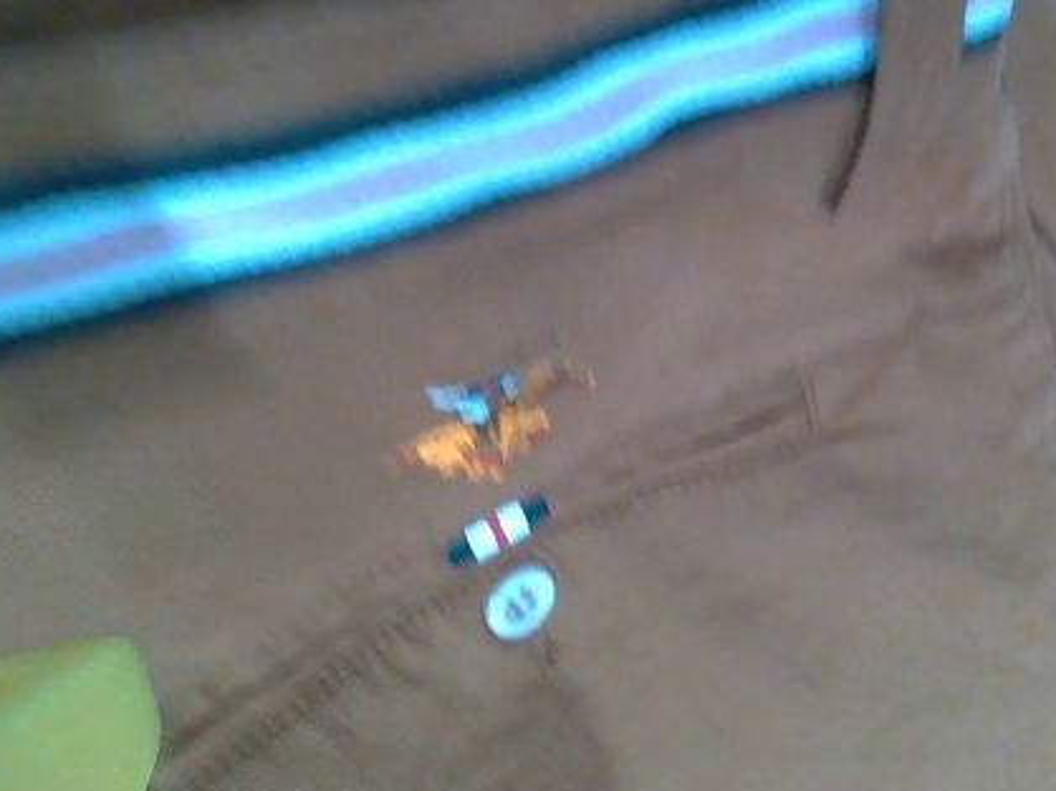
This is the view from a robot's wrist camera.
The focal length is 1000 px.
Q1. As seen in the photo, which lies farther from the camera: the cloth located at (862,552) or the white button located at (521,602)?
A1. The cloth, it's more distant.

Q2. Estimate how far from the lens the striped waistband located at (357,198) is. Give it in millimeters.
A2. The depth is 166 millimeters.

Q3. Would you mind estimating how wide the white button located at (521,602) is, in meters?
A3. 0.018 meters wide.

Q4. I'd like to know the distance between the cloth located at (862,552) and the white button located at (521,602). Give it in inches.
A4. Around 3.4 inches.

